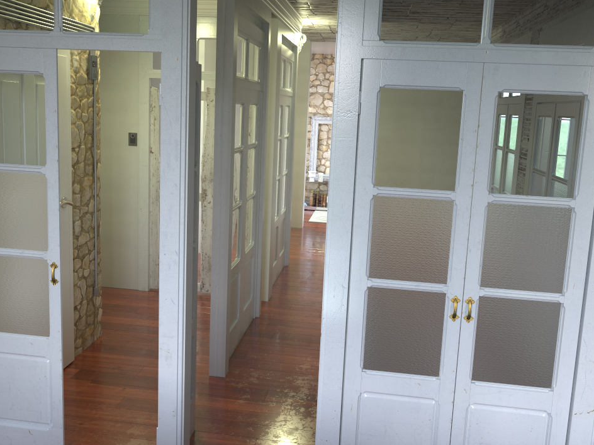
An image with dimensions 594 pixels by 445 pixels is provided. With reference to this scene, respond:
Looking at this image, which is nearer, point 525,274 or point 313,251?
point 525,274

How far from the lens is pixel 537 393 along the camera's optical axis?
259 cm

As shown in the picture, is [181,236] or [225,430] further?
[225,430]

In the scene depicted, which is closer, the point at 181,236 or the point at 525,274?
the point at 525,274

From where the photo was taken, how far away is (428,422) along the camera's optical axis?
2.70 m

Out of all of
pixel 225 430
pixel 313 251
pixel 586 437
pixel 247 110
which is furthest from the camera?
pixel 313 251

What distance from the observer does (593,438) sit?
102 inches

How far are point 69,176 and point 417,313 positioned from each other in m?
2.65

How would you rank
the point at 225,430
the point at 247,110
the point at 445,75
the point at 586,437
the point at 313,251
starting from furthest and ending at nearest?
the point at 313,251, the point at 247,110, the point at 225,430, the point at 586,437, the point at 445,75

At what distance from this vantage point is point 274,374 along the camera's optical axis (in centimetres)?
418

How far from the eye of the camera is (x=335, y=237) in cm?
256

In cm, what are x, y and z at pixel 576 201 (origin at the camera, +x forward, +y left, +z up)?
(240, -121, 9)

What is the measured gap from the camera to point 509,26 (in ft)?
7.57

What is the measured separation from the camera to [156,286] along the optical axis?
588 centimetres

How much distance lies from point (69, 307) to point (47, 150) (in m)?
1.77

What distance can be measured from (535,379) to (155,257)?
13.5ft

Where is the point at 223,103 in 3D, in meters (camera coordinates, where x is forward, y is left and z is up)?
(3.72, 0.50, 0.80)

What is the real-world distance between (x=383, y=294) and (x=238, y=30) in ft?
7.45

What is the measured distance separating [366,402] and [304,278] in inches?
150

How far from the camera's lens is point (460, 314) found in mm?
2566

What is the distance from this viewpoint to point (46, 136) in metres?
2.69

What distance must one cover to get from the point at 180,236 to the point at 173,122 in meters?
0.55

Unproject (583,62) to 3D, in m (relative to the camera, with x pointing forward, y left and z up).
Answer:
(2.27, -1.19, 0.66)
